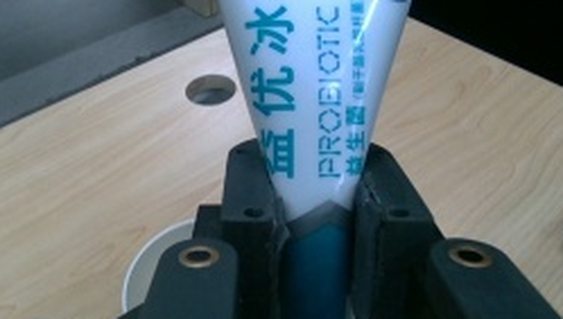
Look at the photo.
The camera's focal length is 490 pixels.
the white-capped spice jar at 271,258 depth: Not found
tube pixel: 317,50
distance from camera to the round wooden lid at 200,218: Not visible
